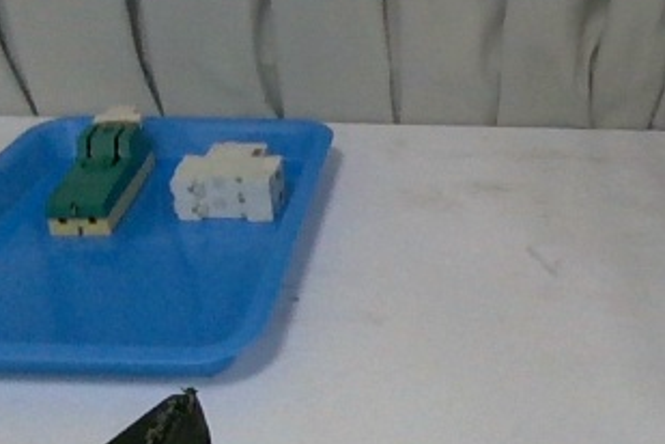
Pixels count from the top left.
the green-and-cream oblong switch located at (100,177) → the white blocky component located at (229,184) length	10.3 centimeters
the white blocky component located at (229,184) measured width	8.3 centimeters
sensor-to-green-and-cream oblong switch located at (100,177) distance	65.1 centimeters
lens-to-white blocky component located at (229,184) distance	63.7 centimeters
